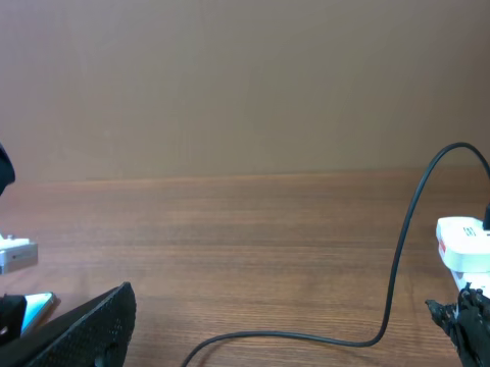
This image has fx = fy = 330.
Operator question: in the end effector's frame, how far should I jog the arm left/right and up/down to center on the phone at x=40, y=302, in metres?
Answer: left by 0.273; down by 0.190
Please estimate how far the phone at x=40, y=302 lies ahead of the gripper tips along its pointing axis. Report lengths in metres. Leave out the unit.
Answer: 0.191
